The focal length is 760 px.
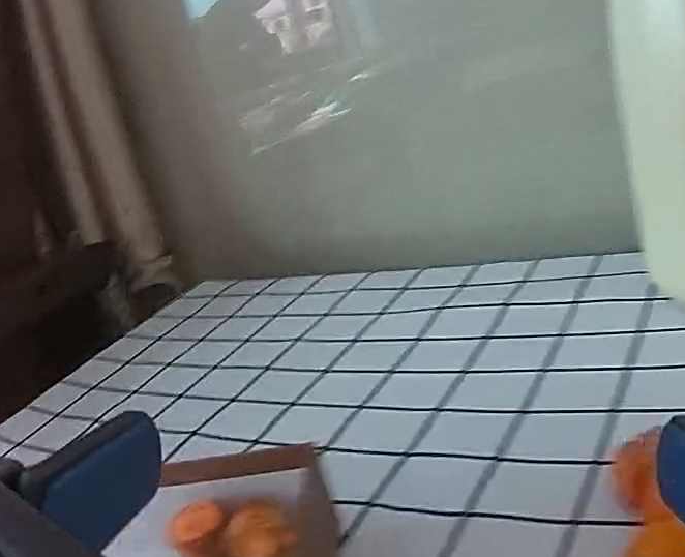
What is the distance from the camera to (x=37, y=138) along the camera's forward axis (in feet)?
2.367

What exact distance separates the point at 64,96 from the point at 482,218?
0.424m

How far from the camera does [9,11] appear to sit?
678 mm

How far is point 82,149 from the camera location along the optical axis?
0.732 m

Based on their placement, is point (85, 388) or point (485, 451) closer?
point (485, 451)

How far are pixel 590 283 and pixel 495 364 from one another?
0.351 ft

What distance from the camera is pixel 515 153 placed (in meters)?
0.565

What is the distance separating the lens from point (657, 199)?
40.1cm

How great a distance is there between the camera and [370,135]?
0.621 metres

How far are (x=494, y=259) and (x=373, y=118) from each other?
0.149m

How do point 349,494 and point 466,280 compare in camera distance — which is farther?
point 466,280

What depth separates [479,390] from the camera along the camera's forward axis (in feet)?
1.330

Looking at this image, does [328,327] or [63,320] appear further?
[63,320]

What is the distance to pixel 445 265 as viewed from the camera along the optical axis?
63.4 cm

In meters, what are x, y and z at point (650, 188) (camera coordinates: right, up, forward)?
(0.170, 0.049, 0.403)

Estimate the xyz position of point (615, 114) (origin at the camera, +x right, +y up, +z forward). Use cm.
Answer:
(19.2, 11.6, 51.4)

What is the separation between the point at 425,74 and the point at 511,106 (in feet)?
0.237

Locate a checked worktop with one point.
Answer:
(534, 354)
